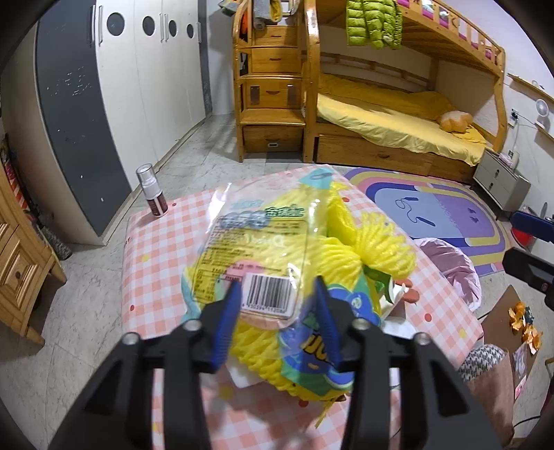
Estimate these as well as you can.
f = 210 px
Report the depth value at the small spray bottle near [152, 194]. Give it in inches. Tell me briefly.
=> Close to 12.4 inches.
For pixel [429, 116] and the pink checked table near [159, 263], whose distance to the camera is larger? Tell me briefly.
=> I'd go with pixel [429, 116].
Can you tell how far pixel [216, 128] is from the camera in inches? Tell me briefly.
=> Around 75.9 inches.
